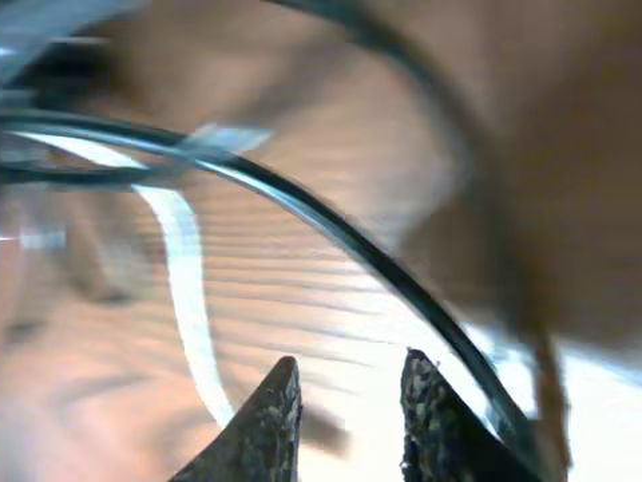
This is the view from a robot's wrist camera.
1. How far back from the lens is the spot at column 542, row 40?
~3.4 in
2. what depth is the spot at column 154, row 457 at
~8.6 in
3. Which is closest to the camera between the spot at column 230, row 89 and the spot at column 611, row 110?
the spot at column 611, row 110
4. Checking: how far is the spot at column 230, row 89 from the spot at column 546, row 97?
~3.6 in
5. Is the spot at column 546, row 97 in excess of 4.6 in from the lens? Yes or no?
no
6. I need to know which of the spot at column 472, row 94 and the spot at column 381, row 299 is farther from the camera.
the spot at column 381, row 299
7. Please determine how far apart the spot at column 542, row 40 and the spot at column 611, row 110 are.
~0.8 in
8. In the actual world, the spot at column 381, row 299 is how far from the spot at column 472, row 94?
~2.3 in
